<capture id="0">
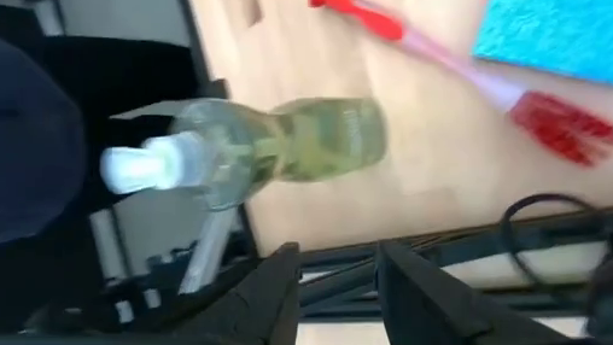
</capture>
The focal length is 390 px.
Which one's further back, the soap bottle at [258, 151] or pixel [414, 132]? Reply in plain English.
I think pixel [414, 132].
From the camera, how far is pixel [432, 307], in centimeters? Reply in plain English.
Close to 6.8 cm.
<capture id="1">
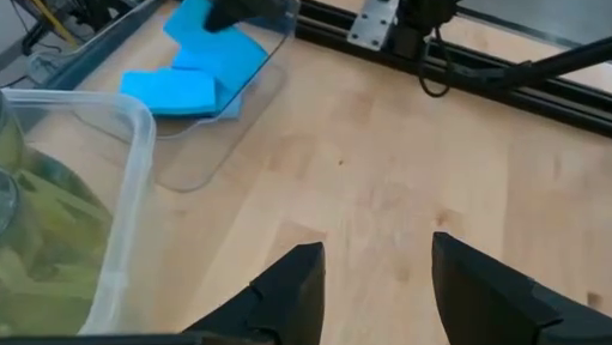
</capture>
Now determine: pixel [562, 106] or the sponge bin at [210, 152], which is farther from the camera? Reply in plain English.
I'd go with pixel [562, 106].
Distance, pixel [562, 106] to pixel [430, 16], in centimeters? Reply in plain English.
Looks like 23.6 cm.
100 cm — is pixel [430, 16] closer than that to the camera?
yes
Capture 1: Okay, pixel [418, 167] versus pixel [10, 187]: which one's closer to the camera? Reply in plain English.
Pixel [10, 187], by the look of it.
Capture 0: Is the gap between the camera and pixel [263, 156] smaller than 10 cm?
no
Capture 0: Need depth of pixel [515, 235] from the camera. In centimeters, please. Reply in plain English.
I'd say 29.7 cm.
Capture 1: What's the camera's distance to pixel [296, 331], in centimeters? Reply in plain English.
Depth: 7.0 cm.
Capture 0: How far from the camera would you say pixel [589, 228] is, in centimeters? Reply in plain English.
Pixel [589, 228] sits about 26.9 cm away.
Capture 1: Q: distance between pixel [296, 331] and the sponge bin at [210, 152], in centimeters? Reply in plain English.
~40.4 cm
